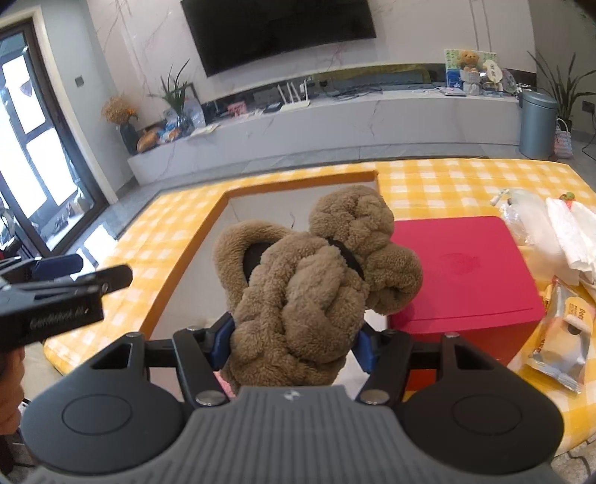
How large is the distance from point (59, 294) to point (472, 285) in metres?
0.26

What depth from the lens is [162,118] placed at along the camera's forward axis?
2.06m

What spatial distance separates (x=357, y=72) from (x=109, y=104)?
2.06 m

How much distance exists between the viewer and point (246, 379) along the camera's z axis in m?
0.10

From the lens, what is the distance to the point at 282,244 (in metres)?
0.12

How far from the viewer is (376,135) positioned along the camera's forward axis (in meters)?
1.58

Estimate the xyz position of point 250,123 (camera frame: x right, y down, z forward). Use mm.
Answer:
(-297, -855, 1724)

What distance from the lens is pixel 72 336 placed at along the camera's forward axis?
0.40 meters

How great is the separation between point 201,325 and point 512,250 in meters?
0.33

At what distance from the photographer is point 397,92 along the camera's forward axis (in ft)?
4.87

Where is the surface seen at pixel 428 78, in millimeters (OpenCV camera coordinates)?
(884, -1142, 1434)

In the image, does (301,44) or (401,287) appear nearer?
(401,287)

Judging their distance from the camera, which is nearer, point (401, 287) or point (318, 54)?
point (401, 287)

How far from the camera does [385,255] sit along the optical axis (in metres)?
0.12

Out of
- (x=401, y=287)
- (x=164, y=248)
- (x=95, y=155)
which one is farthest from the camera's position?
(x=95, y=155)

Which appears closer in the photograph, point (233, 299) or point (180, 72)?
point (233, 299)

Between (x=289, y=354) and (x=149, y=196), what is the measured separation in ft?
7.60

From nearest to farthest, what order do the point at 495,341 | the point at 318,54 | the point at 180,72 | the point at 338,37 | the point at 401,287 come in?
the point at 401,287, the point at 495,341, the point at 338,37, the point at 318,54, the point at 180,72

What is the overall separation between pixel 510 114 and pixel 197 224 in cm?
183.6

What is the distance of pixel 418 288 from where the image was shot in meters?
0.12

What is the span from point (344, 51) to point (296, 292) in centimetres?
190.9

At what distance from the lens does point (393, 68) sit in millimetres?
1462

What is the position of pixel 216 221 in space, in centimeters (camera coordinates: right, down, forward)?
(-10.4, -3.8, 35.9)
